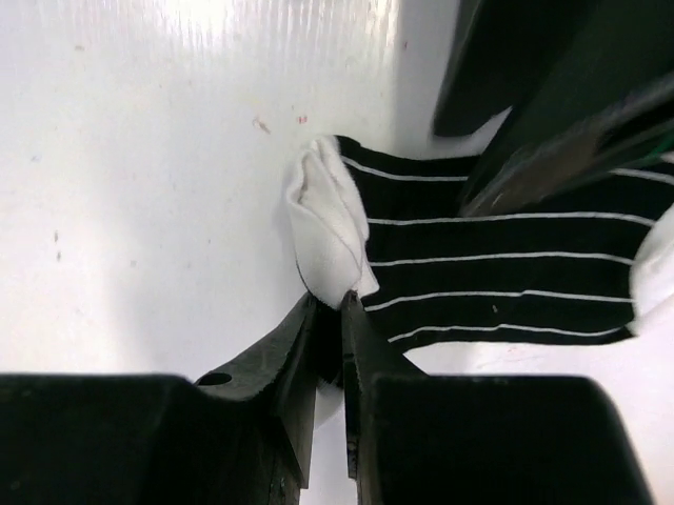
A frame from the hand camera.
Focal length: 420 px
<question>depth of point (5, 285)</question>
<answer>Maybe 16.0 cm.</answer>
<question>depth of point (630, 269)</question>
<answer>Maybe 17.1 cm.</answer>
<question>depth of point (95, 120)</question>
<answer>Maybe 14.2 cm.</answer>
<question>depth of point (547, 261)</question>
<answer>Maybe 16.6 cm.</answer>
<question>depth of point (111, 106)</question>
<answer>Maybe 14.1 cm.</answer>
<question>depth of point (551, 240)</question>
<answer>Maybe 16.3 cm.</answer>
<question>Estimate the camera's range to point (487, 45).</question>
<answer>It's about 11.2 cm away.</answer>
